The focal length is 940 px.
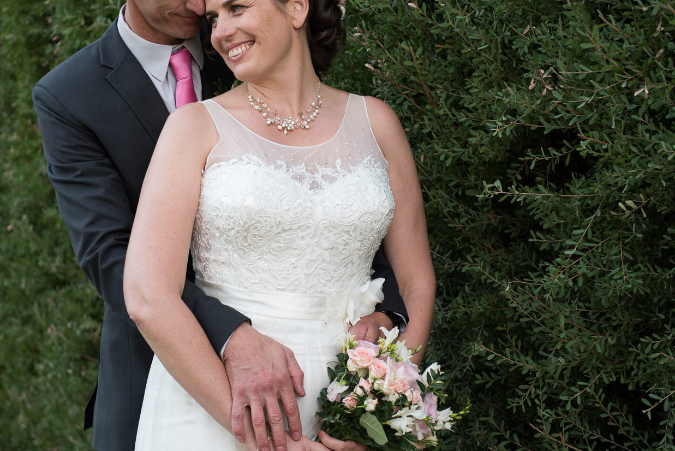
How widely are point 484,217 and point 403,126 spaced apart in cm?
38

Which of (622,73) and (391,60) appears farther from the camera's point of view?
(391,60)

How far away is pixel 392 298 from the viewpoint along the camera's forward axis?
99.9 inches

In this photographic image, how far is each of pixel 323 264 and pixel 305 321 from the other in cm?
16

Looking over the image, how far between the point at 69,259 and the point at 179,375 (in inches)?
93.1

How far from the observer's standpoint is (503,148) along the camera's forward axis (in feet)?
8.11

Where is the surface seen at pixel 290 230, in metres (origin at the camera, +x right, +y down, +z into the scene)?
(-0.12, 0.01, 2.35)

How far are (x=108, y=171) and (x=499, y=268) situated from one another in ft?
3.70

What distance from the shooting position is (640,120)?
2.11 m

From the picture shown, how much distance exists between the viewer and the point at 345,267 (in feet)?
8.12

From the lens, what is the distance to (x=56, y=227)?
14.6 ft

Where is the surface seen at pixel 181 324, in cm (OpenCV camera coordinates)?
(-37, 23, 222)

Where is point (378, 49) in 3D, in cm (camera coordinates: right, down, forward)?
(11, -50, 266)

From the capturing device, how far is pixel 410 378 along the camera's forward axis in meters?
2.21

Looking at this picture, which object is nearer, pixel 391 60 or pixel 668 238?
pixel 668 238

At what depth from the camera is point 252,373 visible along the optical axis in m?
2.23

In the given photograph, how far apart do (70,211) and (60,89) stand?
0.36 metres

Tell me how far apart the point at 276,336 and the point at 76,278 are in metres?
2.31

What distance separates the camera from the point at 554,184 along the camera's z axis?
2470mm

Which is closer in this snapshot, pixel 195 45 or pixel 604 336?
pixel 604 336

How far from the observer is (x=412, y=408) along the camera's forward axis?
7.20 feet
